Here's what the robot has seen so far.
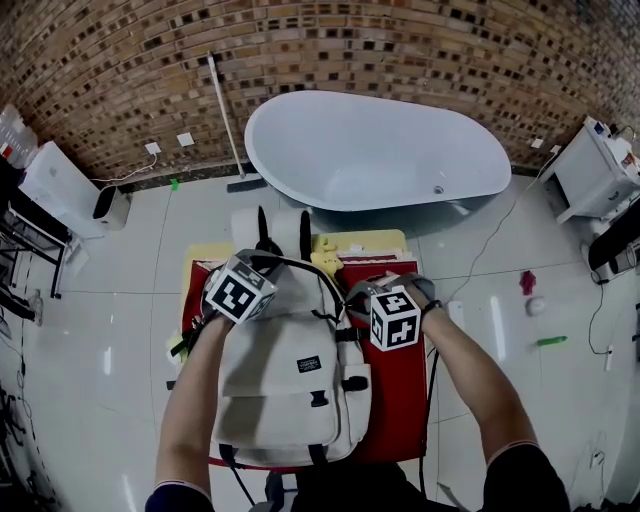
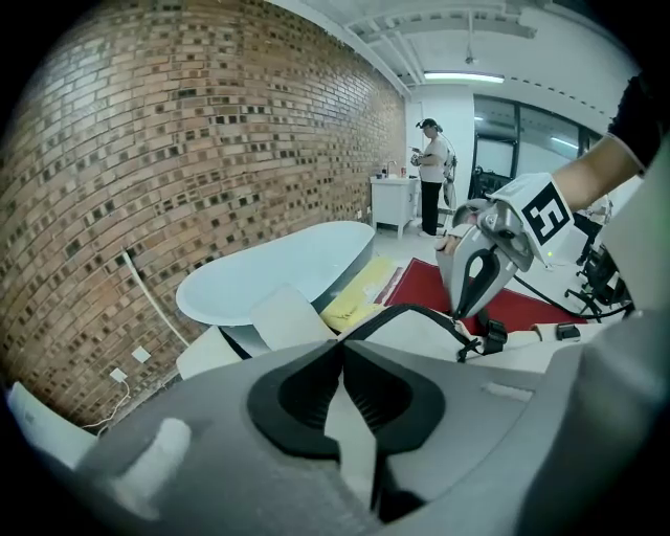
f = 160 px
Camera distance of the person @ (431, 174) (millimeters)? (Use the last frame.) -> 1713
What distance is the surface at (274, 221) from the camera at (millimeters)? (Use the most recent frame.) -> 1047
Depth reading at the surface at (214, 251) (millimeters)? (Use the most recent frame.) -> 765
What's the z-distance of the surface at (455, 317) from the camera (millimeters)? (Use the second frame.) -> 178
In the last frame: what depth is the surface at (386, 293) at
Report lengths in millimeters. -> 317
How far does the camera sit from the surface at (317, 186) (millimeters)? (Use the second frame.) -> 1270
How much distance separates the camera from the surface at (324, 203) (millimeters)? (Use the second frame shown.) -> 1395
